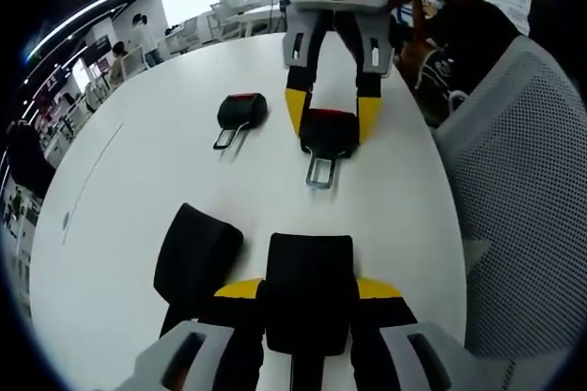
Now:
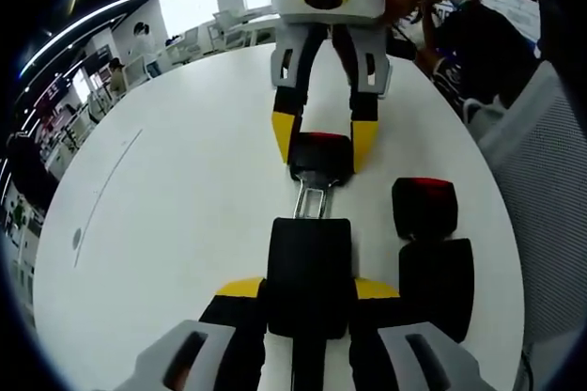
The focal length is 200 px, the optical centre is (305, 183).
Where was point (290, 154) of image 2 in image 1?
moved
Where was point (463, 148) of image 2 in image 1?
[413, 133]
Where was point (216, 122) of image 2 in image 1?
[177, 112]
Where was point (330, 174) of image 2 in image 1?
moved
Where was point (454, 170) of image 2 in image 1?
[391, 155]
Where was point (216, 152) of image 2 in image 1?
[169, 139]
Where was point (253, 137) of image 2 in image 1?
[199, 125]
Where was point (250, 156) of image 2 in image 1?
[192, 142]
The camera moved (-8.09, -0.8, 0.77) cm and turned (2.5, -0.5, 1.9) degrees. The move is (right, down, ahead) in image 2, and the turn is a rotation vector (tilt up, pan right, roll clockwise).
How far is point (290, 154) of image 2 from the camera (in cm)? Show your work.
In image 1: it moved, so can't triangulate
Depth ≈ 18.6 cm
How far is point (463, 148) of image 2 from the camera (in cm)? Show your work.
In image 1: (413, 133)
Lens distortion: too large to triangulate
Depth ≈ 20.1 cm
